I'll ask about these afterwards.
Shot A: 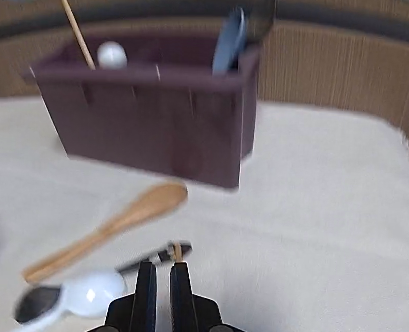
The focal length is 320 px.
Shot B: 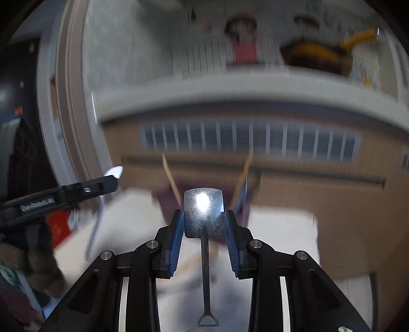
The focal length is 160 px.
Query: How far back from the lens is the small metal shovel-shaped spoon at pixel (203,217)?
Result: The small metal shovel-shaped spoon at pixel (203,217) sits about 0.124 m away.
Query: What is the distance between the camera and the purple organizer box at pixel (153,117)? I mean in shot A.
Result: Around 0.232 m.
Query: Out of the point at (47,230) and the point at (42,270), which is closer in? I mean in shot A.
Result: The closer one is the point at (42,270).
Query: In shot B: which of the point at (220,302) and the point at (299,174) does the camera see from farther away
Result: The point at (299,174) is more distant.
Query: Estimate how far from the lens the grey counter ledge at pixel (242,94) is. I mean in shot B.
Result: The depth is 0.273 m.
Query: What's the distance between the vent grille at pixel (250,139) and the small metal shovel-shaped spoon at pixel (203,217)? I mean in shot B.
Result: My estimate is 0.255 m.
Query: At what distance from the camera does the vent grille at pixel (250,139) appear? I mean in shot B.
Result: I'd say 0.330 m.
